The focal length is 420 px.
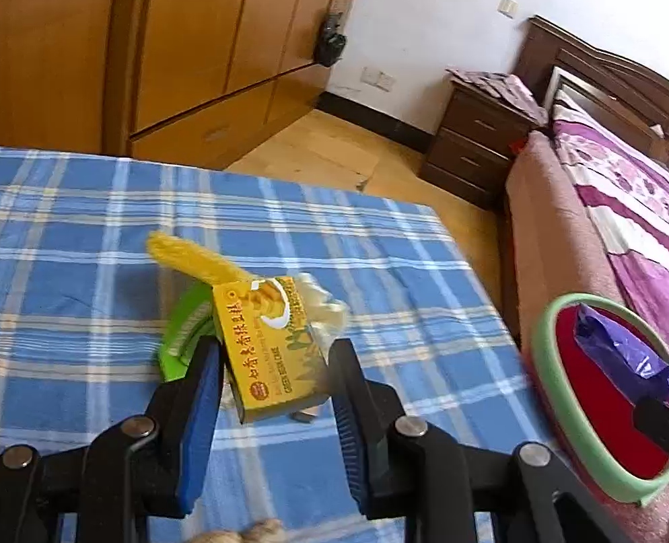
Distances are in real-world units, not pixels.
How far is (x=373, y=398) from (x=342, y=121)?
7.587ft

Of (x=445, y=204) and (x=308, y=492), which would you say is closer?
(x=308, y=492)

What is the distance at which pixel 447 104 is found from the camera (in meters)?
1.734

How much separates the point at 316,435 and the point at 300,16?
1.517 m

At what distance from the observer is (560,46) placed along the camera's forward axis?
1.655 m

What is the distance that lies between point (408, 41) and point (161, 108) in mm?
1572

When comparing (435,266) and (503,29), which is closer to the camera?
(435,266)

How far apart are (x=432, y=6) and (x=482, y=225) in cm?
114.4

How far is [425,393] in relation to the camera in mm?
294

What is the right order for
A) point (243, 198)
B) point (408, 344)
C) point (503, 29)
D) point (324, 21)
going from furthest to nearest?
point (503, 29), point (324, 21), point (243, 198), point (408, 344)

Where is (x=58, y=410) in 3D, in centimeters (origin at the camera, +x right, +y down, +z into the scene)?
(-15.3, 8.4, 18.8)

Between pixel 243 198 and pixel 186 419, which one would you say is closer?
pixel 186 419

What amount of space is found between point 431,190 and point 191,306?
5.959 ft

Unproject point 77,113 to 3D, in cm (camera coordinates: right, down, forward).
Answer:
(-52.4, -32.4, 68.7)

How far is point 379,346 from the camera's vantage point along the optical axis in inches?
12.43

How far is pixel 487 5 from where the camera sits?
168.3cm

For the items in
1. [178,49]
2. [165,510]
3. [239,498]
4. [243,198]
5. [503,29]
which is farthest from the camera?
[503,29]

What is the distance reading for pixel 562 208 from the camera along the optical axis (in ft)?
3.724

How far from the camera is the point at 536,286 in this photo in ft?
3.622

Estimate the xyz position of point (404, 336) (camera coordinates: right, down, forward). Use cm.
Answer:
(5.7, 5.3, 33.3)

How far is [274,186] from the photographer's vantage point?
0.434 meters

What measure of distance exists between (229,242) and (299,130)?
5.750ft

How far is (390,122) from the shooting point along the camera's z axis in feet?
7.187
